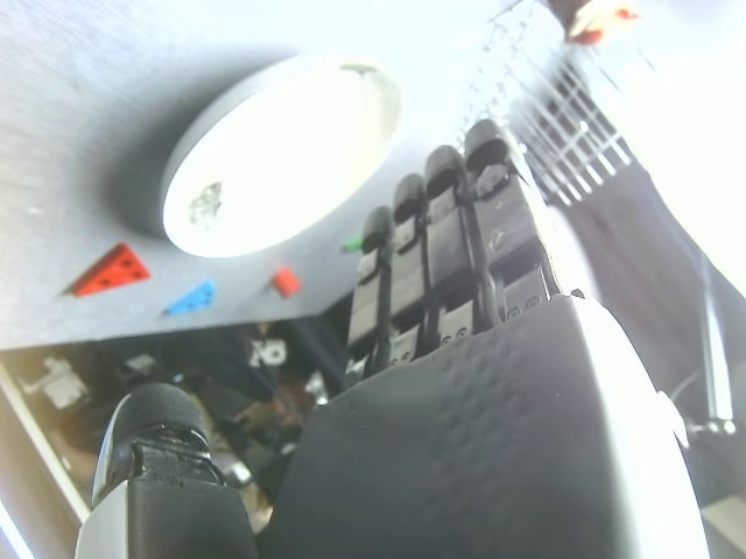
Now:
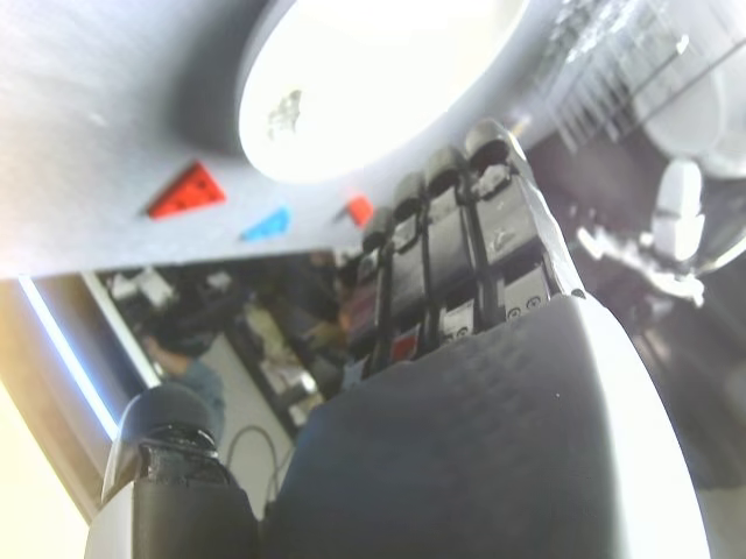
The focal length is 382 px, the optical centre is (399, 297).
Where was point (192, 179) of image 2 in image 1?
[118, 259]
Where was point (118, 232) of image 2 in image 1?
[40, 311]
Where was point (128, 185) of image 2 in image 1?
[56, 266]
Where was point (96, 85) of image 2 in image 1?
[36, 183]
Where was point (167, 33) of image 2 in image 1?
[102, 143]
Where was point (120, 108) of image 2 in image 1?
[55, 201]
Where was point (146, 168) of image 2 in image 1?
[74, 250]
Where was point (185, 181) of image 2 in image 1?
[111, 261]
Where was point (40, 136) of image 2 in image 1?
out of view
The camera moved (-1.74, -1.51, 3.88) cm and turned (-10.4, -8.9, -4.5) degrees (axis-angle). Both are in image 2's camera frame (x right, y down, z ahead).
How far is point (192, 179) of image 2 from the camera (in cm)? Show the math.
Match in image 1: (118, 259)
Lens distortion: small
Corrected for the turn = (118, 259) rotated by (10.4, 8.9, 4.5) degrees = (198, 175)
Shift in x = 198 - 192 = 6 px, too small to triangulate
Depth by eye ~ 24.0 cm
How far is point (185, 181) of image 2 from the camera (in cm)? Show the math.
Match in image 1: (111, 261)
Lens distortion: small
Corrected for the turn = (111, 261) rotated by (10.4, 8.9, 4.5) degrees = (192, 177)
Shift in x = 192 - 185 = 7 px, too small to triangulate
Depth by eye ~ 23.9 cm
